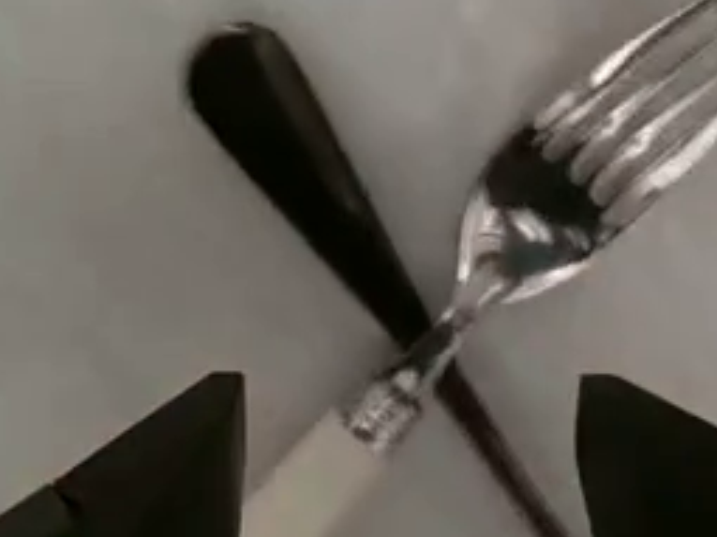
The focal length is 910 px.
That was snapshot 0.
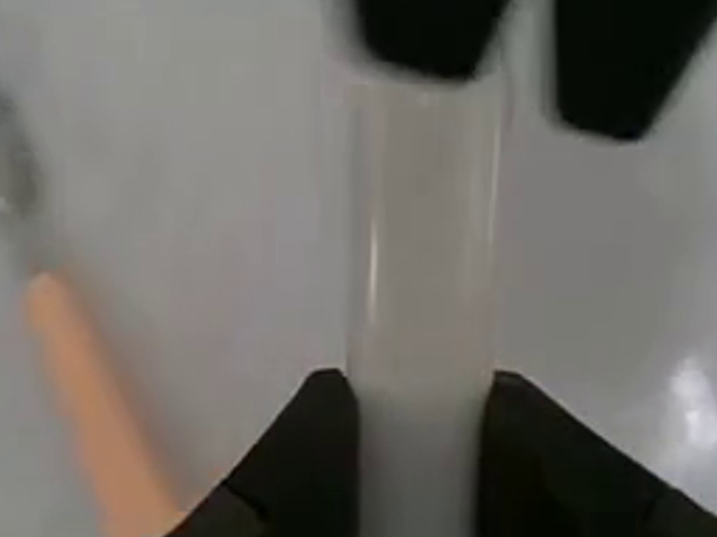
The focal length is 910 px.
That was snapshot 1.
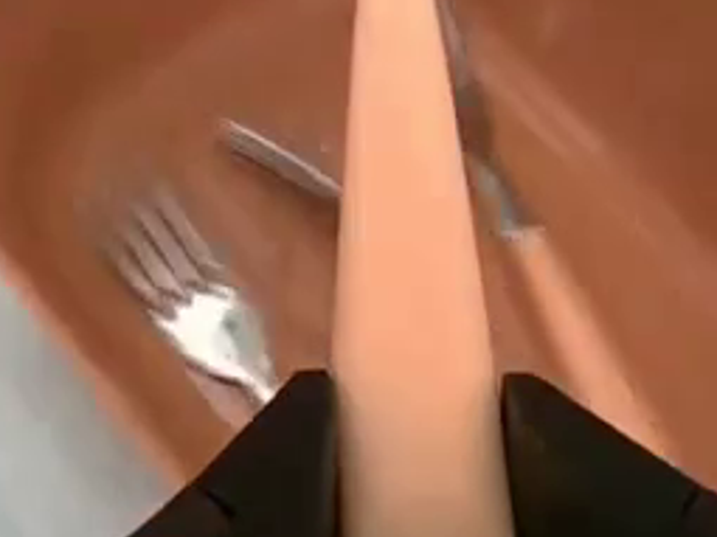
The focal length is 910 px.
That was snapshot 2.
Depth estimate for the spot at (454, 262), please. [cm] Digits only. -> 11.1
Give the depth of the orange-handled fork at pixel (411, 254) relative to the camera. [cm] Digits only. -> 11.1
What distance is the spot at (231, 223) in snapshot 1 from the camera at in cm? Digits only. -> 25.5
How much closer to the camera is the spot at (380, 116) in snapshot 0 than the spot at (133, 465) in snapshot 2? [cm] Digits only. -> 6.7
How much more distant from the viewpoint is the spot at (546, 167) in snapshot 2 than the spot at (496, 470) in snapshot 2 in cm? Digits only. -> 17.3
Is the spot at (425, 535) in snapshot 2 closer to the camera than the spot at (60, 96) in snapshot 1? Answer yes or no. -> Yes.
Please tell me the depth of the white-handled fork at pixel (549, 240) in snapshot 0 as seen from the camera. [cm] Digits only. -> 15.6
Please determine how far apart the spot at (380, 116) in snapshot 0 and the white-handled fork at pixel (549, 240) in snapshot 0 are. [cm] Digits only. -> 3.6
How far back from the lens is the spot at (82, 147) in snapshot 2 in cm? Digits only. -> 24.3
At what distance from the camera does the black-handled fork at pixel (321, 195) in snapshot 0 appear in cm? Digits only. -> 14.7
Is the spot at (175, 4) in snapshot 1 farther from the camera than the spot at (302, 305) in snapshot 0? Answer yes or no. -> Yes.
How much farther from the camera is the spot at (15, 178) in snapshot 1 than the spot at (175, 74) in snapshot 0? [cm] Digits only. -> 12.5
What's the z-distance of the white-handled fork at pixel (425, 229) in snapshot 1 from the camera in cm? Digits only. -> 8.7
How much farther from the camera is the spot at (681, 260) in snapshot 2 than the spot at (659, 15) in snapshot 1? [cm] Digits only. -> 17.6
